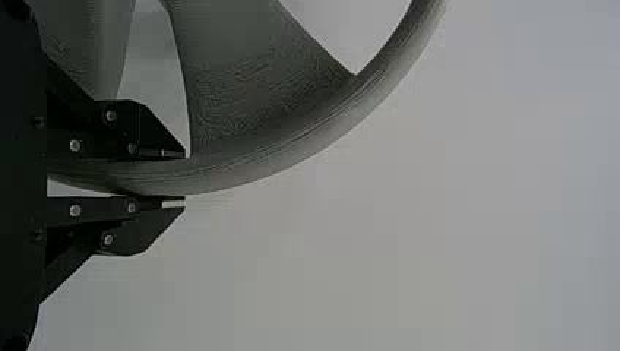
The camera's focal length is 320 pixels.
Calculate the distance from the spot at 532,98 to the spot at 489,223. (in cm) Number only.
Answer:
12.2
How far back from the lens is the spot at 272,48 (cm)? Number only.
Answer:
14.4
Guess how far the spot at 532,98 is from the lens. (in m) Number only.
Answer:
0.285
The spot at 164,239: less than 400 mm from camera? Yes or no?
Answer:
Yes
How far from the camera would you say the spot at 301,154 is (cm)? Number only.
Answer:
12.8
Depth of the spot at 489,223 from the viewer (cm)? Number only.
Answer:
27.5
